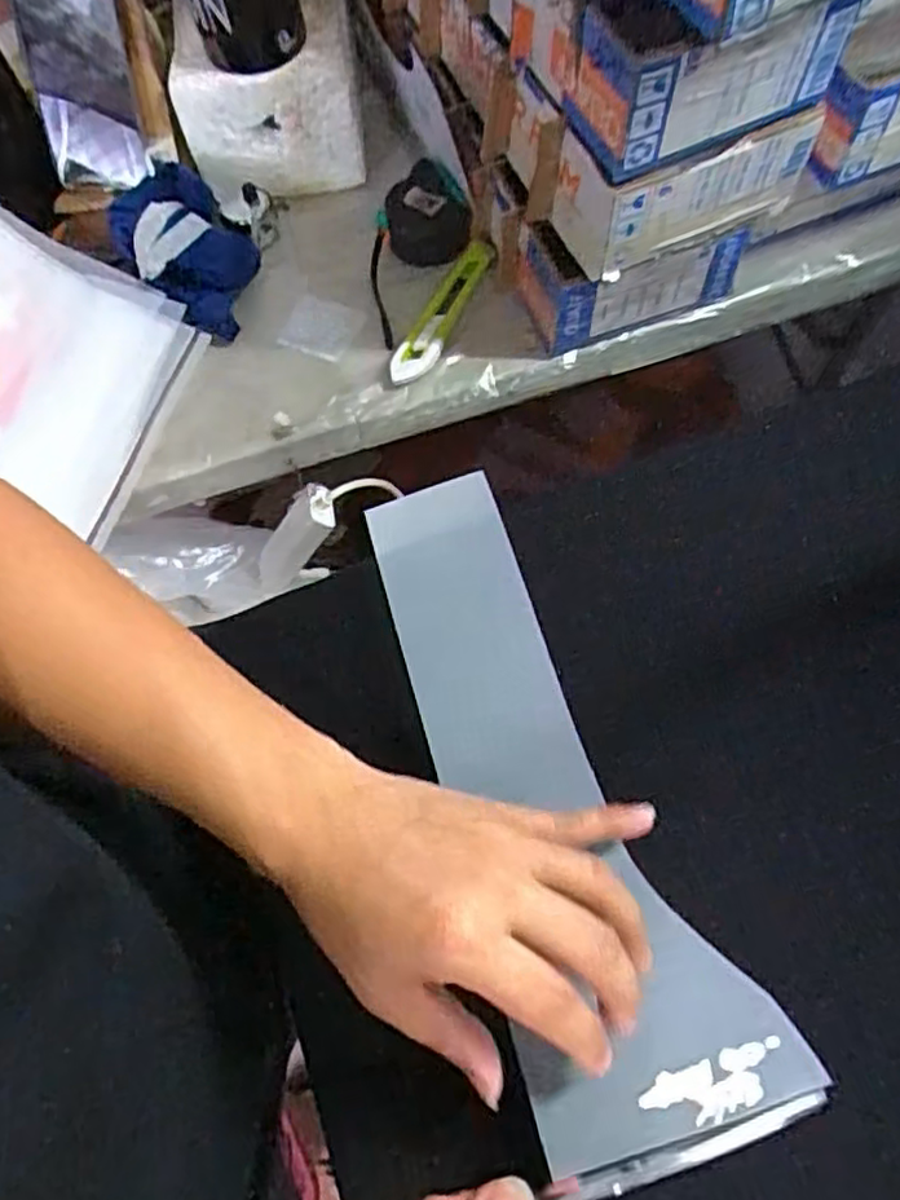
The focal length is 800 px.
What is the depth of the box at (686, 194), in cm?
53.4
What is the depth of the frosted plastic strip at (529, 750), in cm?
39.3
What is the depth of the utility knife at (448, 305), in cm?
63.6
